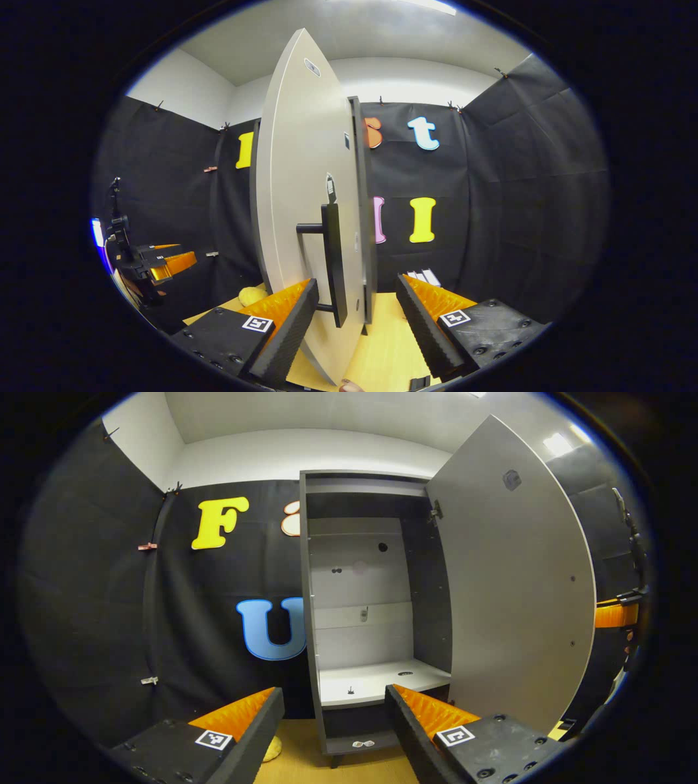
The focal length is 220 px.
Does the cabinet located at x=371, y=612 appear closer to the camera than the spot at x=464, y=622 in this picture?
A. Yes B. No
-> B. No
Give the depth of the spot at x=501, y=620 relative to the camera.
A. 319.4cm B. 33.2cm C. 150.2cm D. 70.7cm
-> B. 33.2cm
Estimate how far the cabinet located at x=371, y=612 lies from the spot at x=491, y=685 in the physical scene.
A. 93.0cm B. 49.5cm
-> B. 49.5cm
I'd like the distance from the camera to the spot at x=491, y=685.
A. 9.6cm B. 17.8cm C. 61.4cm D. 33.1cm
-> D. 33.1cm
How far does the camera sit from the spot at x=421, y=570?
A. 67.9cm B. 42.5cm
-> A. 67.9cm
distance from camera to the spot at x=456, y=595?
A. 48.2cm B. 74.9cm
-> A. 48.2cm
